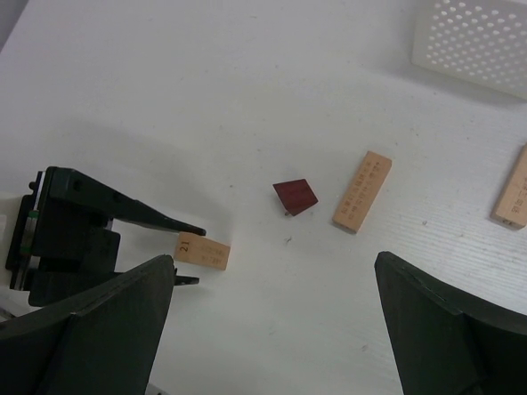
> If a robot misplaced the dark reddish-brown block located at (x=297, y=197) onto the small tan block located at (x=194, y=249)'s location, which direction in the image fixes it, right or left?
right
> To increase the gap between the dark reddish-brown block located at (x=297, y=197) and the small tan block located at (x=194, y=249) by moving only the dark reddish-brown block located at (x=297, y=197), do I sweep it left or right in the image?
right
